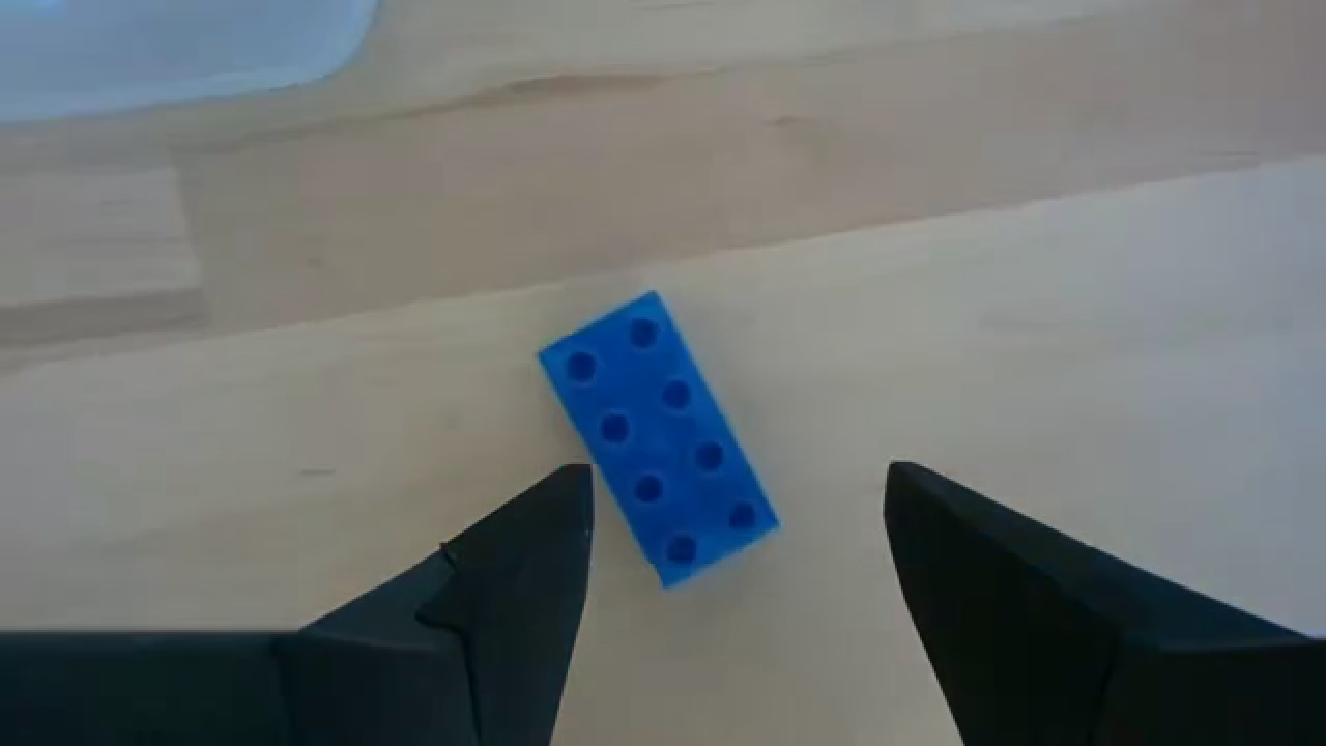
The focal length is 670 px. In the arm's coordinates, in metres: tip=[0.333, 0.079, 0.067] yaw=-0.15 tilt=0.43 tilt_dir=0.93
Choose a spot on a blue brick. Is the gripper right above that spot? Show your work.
Blue brick: pixel (661, 434)
Spot straight below the gripper: (666, 465)
Offset right in the picture ≈ -0.001 m
Offset up in the picture ≈ 0.008 m
Picture right, in the arm's axes = (cos(yaw), sin(yaw)) = (cos(-0.15), sin(-0.15)) = (0.989, -0.149)
Picture up, in the arm's axes = (-sin(yaw), cos(yaw)) = (0.149, 0.989)
Move = offset right * picture right + offset up * picture up = -0.001 * (0.989, -0.149) + 0.008 * (0.149, 0.989) = (0.000, 0.008) m
Goal = tip + move = (0.333, 0.079) + (0.000, 0.008) = (0.333, 0.087) m
Length of the move = sqrt(0.000^2 + 0.008^2) = 0.008 m
Lined up (within 0.02 m)? 0.008 < 0.02, so yes
